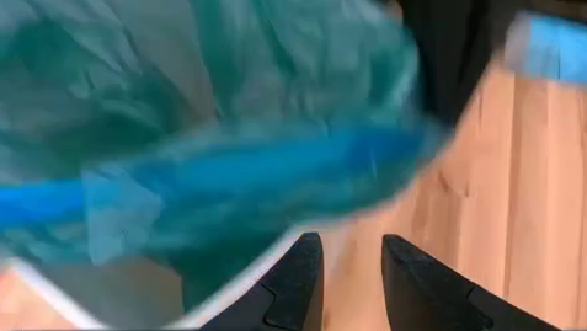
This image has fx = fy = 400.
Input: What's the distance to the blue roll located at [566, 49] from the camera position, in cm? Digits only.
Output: 50.0
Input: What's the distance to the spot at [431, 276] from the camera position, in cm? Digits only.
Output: 7.6
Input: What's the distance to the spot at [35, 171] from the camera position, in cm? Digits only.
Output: 20.7
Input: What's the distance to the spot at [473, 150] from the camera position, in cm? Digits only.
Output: 47.1
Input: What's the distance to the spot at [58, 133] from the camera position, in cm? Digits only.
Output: 21.6
